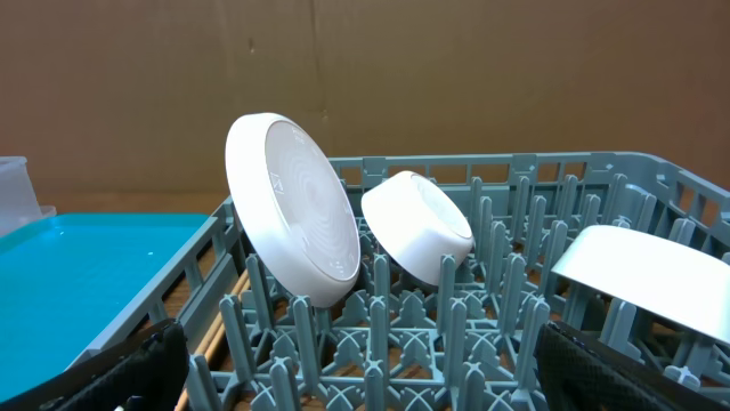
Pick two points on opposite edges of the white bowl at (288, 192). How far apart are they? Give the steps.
Real size ≈ 16.6 cm
Edge pixels: (247, 115), (338, 298)
Apparent size = √((338 − 247)² + (298 − 115)²) = 204 px
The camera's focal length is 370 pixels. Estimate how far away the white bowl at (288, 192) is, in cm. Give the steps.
Depth = focal length × real size ÷ apparent size = 370 × 16.6 ÷ 204 = 30.1 cm
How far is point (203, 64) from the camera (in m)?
0.579
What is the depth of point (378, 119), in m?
0.582
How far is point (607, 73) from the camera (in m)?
0.518
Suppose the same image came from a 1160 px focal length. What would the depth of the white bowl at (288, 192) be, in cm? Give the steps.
Depth = focal length × real size ÷ apparent size = 1160 × 16.6 ÷ 204 = 94.4 cm
